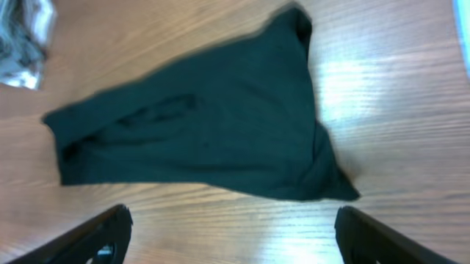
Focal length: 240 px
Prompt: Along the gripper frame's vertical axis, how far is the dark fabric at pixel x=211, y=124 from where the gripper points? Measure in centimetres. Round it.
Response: 7 down

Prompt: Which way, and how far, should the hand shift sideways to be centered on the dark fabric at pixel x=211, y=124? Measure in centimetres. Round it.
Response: 4 to the left

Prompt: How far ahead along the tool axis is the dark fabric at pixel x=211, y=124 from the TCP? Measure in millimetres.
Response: 272

